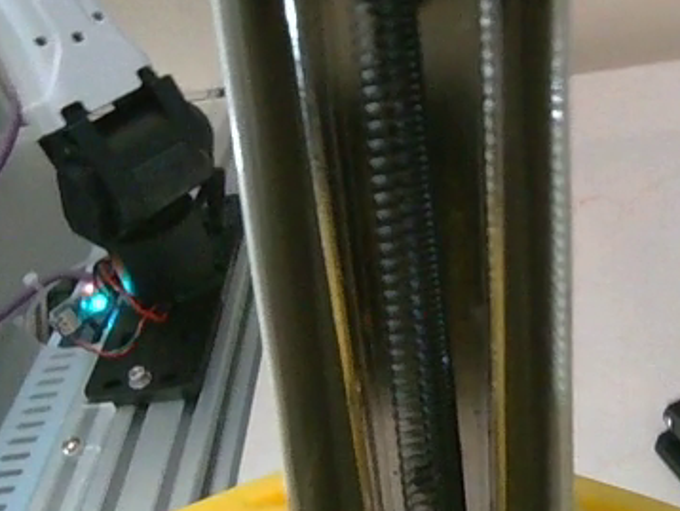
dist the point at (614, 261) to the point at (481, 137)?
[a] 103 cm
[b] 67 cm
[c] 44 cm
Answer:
c
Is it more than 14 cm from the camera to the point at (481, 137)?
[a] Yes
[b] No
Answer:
b
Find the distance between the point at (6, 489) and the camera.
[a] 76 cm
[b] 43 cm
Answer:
b
